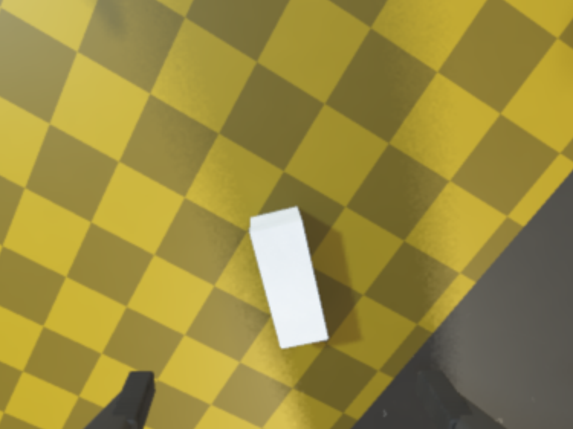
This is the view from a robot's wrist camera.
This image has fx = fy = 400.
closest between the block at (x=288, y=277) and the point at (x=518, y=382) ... the block at (x=288, y=277)
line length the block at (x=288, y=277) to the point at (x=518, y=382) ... 17 centimetres
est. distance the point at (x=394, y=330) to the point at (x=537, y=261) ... 8 centimetres
